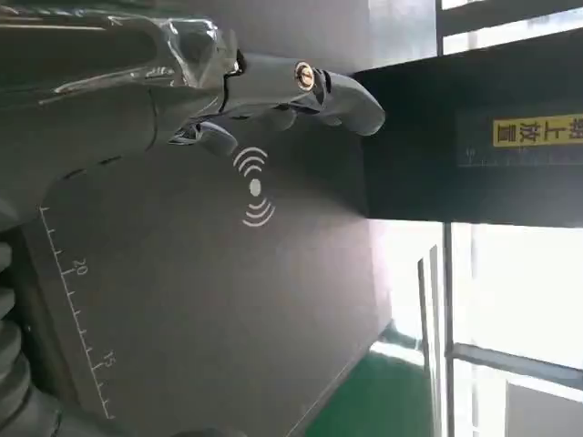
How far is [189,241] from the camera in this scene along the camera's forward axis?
0.219m

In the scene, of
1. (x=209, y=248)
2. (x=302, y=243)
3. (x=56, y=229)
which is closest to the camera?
(x=56, y=229)

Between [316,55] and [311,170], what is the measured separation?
3.95 inches

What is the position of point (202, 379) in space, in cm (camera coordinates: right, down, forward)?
(-5.2, 9.5, 22.9)

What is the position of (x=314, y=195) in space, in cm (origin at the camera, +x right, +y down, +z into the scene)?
(2.0, -2.0, 33.4)

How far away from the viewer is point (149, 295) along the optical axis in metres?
0.197

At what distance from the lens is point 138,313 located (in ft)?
0.628

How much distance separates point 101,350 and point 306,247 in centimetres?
18.2

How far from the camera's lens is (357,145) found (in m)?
0.397

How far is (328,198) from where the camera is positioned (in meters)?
0.352

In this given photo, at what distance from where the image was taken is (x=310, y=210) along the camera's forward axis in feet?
1.078

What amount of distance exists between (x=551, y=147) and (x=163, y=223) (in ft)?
0.939

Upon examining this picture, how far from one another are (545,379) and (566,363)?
0.514ft

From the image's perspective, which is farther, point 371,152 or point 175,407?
point 371,152

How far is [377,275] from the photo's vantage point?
45.4 centimetres

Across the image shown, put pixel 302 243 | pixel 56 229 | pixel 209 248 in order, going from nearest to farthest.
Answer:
pixel 56 229 < pixel 209 248 < pixel 302 243

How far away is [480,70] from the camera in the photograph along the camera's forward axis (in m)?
0.308

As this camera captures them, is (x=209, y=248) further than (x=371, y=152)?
No

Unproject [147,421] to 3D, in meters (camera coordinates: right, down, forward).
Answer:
(-0.074, 0.104, 0.197)

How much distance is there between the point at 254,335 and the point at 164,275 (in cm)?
9.2

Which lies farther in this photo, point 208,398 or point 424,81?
point 424,81

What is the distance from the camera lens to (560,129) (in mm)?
289

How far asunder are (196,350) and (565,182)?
293 millimetres
